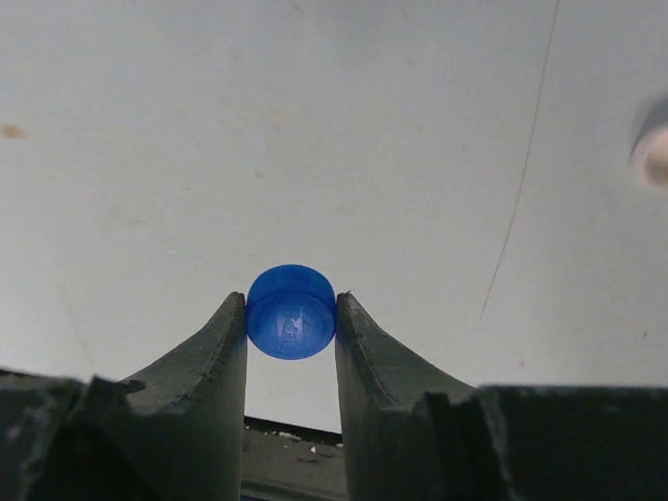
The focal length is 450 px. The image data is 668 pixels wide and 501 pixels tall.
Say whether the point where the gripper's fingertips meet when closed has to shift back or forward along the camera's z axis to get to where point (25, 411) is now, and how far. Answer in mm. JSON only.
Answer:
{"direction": "back", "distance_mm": 115}

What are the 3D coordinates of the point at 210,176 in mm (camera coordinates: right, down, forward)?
(-69, -41, 245)

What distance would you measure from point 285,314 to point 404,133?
13.6 cm

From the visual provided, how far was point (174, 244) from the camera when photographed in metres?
0.258

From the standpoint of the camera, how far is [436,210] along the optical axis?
9.53 inches

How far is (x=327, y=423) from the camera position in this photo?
11.28 inches

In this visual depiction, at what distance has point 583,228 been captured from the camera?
24.0 cm

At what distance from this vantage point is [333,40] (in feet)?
0.725

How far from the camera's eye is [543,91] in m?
0.222

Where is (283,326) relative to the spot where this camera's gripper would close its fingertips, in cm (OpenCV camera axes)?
(-0.1, 0.4, -1.6)

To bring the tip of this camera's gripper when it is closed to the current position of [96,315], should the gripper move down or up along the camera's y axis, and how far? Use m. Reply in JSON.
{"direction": "down", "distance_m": 0.024}

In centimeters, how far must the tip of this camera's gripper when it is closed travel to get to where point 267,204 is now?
11.0

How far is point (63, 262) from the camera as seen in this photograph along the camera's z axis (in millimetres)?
266

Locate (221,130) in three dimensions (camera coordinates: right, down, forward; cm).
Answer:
(-6.1, -6.4, 23.7)

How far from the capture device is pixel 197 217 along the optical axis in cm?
25.2

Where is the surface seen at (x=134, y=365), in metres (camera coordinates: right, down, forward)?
(-0.132, 0.076, 0.285)

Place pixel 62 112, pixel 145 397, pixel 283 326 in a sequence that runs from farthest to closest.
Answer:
pixel 62 112, pixel 283 326, pixel 145 397

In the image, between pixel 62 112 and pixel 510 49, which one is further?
pixel 62 112

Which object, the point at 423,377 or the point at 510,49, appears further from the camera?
the point at 510,49

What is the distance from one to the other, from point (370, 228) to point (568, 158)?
4.04 inches

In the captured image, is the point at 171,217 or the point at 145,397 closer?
the point at 145,397

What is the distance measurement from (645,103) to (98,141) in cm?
27.9

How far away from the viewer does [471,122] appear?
22.8cm

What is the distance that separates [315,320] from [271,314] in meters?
0.013

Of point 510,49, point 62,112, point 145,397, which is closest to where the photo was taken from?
point 145,397

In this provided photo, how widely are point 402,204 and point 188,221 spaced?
0.121 m

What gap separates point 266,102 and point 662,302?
0.760 feet
